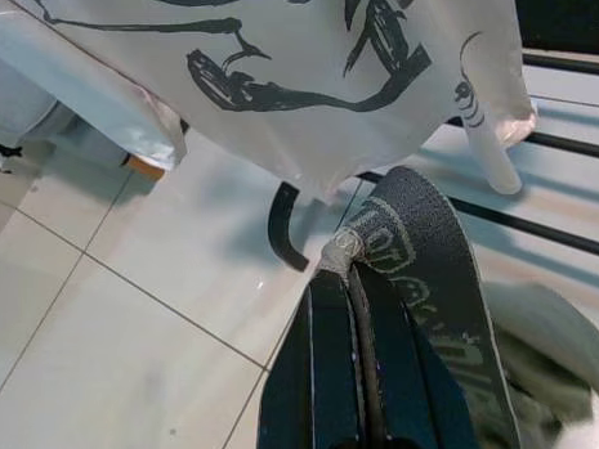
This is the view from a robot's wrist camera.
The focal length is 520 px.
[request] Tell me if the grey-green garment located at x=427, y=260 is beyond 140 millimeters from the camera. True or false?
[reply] False.
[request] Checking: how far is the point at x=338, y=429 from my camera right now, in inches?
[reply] 2.8
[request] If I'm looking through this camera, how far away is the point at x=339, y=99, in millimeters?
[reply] 475
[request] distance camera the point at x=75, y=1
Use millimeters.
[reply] 375
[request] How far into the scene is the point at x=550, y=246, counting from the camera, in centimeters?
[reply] 70.3
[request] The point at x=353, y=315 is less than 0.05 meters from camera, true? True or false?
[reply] False.
